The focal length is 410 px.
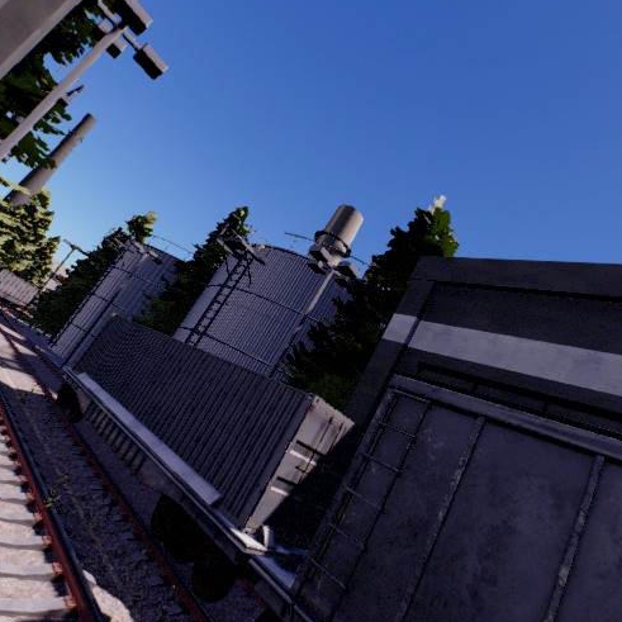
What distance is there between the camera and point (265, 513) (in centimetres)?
716

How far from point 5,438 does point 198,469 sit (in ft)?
16.2

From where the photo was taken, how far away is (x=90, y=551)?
283 inches

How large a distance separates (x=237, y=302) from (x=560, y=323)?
16.2 metres

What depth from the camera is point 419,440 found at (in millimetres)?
5438

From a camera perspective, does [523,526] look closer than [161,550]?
Yes

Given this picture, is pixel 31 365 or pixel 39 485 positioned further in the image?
pixel 31 365

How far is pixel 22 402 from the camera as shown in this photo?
13636 millimetres

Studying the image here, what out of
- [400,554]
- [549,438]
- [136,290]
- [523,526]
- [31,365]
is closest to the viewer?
[523,526]

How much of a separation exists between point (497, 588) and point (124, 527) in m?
7.68

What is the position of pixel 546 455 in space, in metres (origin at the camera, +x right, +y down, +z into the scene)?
(2.71, 1.66, 4.40)

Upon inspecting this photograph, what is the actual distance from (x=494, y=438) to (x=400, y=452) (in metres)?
1.28

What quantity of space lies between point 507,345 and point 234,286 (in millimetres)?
15502

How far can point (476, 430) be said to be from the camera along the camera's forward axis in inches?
197

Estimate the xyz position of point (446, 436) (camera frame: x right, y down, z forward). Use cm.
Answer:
(183, 169, 524)

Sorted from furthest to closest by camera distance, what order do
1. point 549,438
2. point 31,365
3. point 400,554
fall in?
point 31,365, point 400,554, point 549,438

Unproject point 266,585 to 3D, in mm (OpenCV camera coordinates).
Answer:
(-636, 4030, 5769)

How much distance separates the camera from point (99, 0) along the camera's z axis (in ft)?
33.1

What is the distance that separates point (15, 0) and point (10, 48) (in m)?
0.76

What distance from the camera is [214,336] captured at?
22.0m

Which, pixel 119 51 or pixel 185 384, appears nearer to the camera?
pixel 185 384

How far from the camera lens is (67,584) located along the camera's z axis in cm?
560

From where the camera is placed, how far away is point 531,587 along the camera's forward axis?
3.83m
